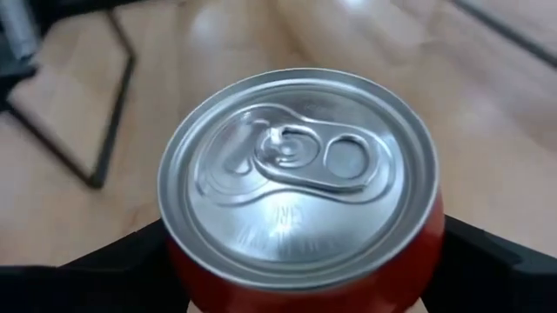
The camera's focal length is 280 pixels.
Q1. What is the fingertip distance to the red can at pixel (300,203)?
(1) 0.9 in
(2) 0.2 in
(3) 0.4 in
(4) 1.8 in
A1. (4) 1.8 in

